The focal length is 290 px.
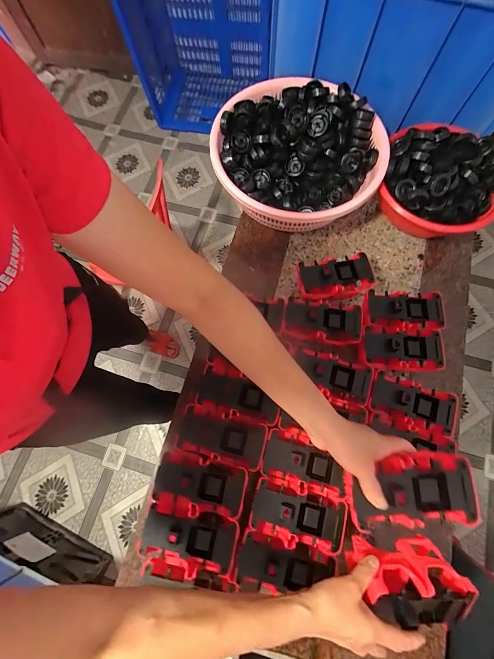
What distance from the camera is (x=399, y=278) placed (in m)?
0.716

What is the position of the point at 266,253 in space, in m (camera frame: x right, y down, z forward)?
(0.050, -0.192, 0.742)

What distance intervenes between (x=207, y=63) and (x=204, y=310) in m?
2.044

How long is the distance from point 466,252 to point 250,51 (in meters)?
1.671

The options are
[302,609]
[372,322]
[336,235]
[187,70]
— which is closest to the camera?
[302,609]

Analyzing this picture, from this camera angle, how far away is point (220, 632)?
0.957 feet

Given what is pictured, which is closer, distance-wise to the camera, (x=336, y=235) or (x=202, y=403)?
(x=202, y=403)

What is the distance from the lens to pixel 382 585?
36.6cm

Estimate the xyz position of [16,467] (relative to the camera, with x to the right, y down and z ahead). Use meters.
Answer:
(-0.934, 0.558, 1.192)

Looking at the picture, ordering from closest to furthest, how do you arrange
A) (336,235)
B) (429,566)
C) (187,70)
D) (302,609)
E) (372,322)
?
1. (302,609)
2. (429,566)
3. (372,322)
4. (336,235)
5. (187,70)

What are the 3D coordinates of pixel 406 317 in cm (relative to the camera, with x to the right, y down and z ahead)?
(32.2, -2.3, 59.3)

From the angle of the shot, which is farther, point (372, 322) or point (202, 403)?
point (372, 322)

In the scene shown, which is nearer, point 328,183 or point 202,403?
point 202,403

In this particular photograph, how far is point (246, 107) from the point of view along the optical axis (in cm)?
68.9

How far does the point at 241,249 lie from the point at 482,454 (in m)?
1.235

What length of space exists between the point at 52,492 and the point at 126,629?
1173mm

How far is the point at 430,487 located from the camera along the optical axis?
1.235 ft

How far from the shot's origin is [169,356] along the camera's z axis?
4.268ft

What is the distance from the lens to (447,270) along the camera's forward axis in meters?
0.718

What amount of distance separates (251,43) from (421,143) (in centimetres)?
146.2

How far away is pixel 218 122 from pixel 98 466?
1.266m

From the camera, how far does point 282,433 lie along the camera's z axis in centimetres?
55.3

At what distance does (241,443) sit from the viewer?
0.525m
